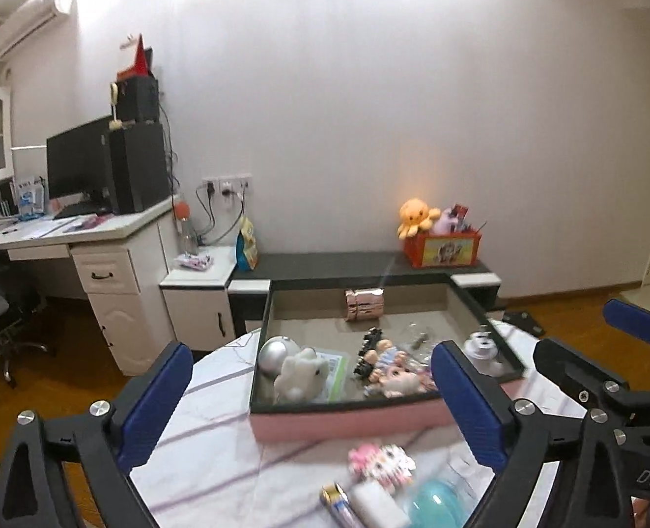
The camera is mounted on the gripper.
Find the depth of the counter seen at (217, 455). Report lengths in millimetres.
Estimated at 222 millimetres.
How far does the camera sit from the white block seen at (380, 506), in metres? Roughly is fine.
The camera is 0.16 metres from the white block seen at (380, 506).
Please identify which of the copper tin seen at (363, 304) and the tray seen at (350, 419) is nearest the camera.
The tray, it seems.
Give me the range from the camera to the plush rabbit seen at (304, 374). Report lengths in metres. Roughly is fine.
Roughly 0.24 metres from the viewpoint.
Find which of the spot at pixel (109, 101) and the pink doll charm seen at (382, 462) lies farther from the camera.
The spot at pixel (109, 101).
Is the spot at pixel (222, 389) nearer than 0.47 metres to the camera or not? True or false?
True.
